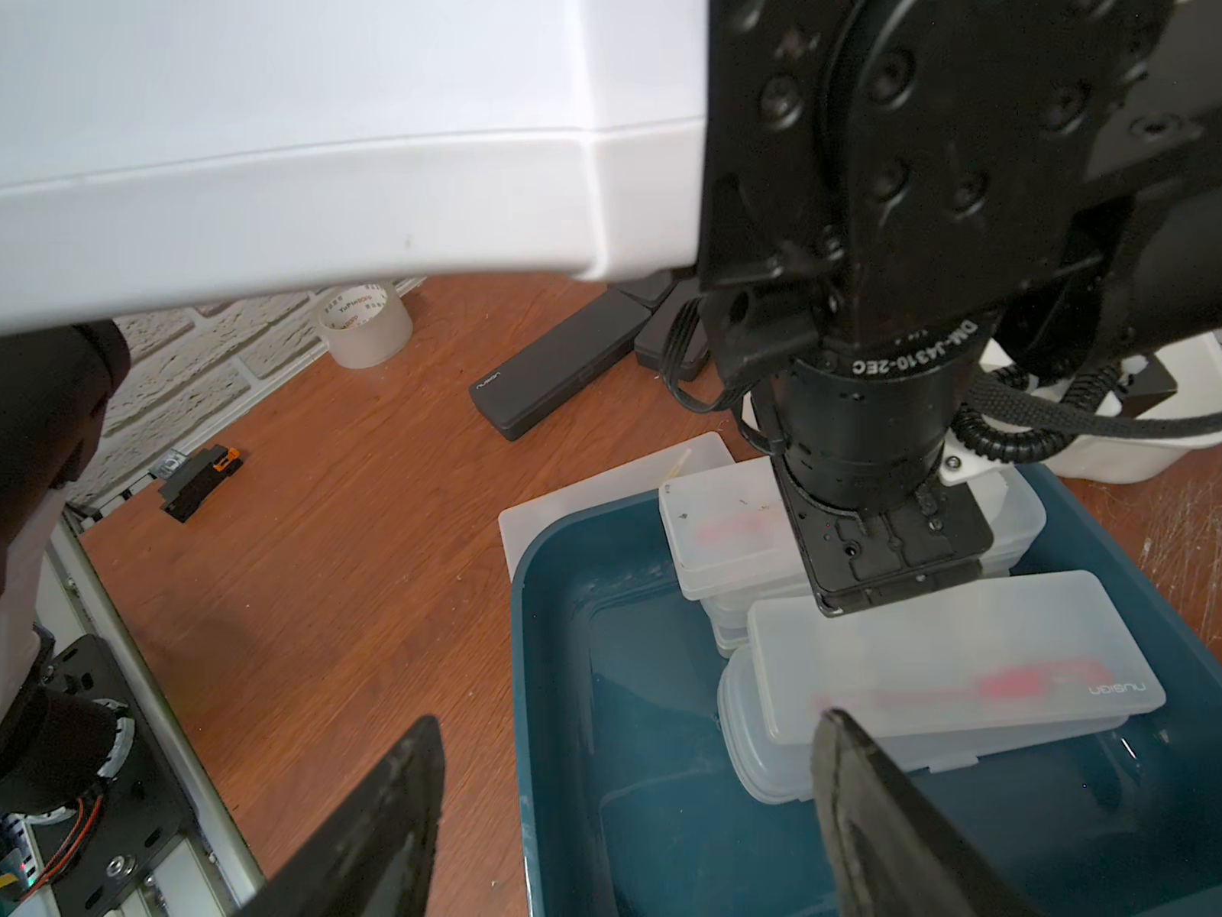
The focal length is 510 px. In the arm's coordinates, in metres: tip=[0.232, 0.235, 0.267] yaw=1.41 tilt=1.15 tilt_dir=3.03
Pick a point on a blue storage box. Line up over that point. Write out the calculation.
Blue storage box: at (518, 636)
Going straight down, the gripper lands at: (679, 849)
Error right in the image ≈ -0.090 m
Error up in the image ≈ 0.091 m
Image right, in the arm's axes = (cos(yaw), sin(yaw)) = (cos(1.41), sin(1.41)) = (0.160, 0.987)
Image up, in the arm's axes = (-sin(yaw), cos(yaw)) = (-0.987, 0.160)
Move = error right × image right + error up × image up = -0.090 × (0.160, 0.987) + 0.091 × (-0.987, 0.160) = (-0.104, -0.074) m
Goal = tip + move = (0.232, 0.235) + (-0.104, -0.074) = (0.128, 0.161) m
Distance to move = √((-0.104)² + (-0.074)²) = 0.128 m
Already lined up (within 0.02 m)? 0.128 ≥ 0.02, so no
